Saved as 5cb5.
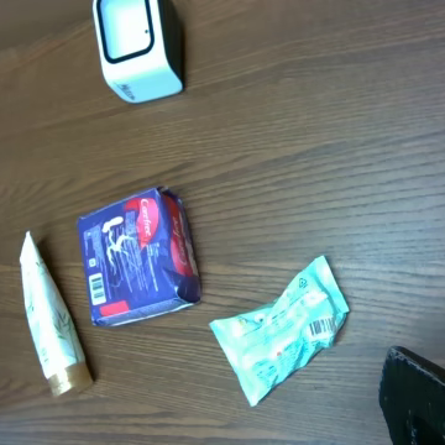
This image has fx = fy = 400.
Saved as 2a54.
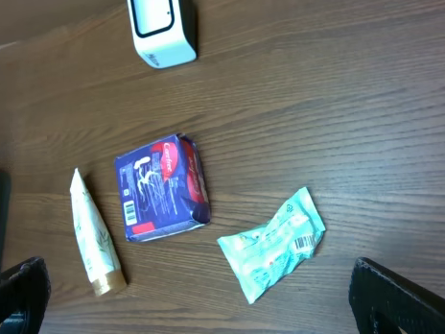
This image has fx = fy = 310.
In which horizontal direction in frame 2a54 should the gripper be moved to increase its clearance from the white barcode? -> right
